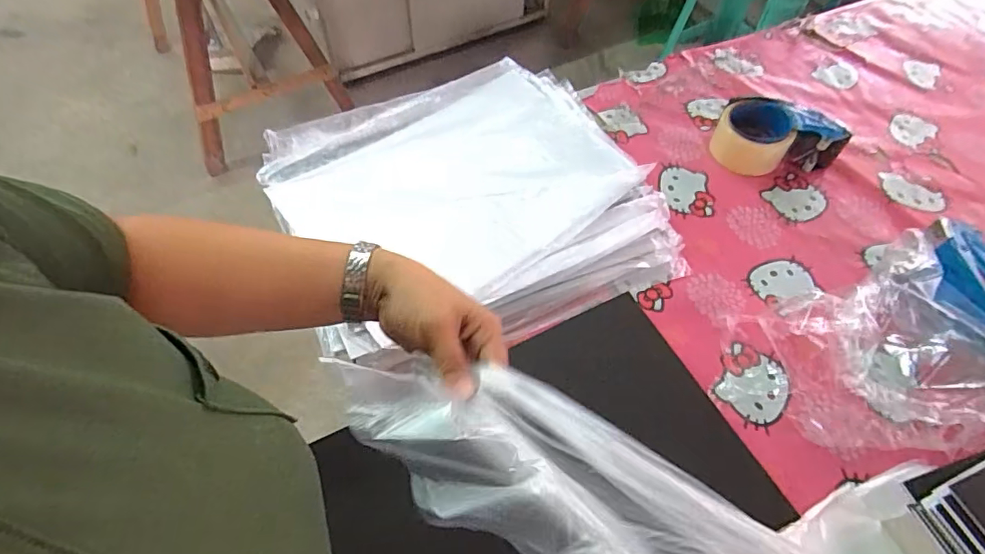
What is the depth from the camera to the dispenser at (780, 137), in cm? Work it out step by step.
Edge pixels: (711, 136), (851, 136)
Real size parallel to the image plane ≈ 19.1 cm
Size in the image = 851 − 711 = 140 px
Focal length ≈ 520 px
Distance = focal length × real size ÷ size in the image = 520 × 19.1 ÷ 140 = 70.9 cm
